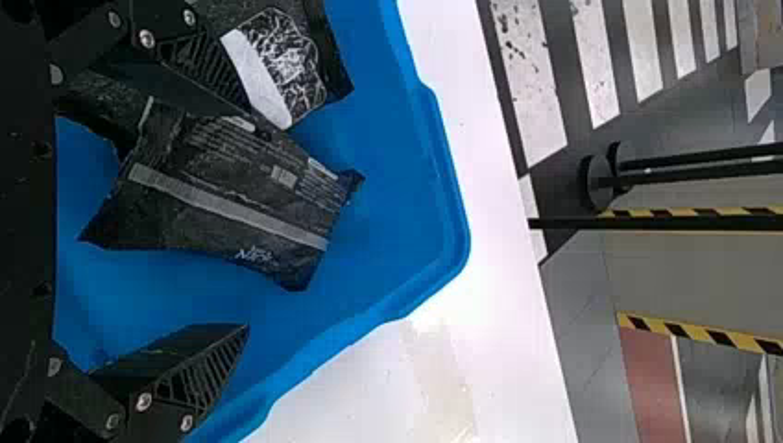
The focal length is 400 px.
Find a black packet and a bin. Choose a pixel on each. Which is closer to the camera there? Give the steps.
Black packet: at (224, 194), depth ≈ 18.1 cm
Bin: at (132, 294), depth ≈ 20.7 cm
Compare the depths: 18.1 < 20.7
Closer: black packet
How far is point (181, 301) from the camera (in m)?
0.223
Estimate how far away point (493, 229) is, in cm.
40.6
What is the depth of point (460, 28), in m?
0.379
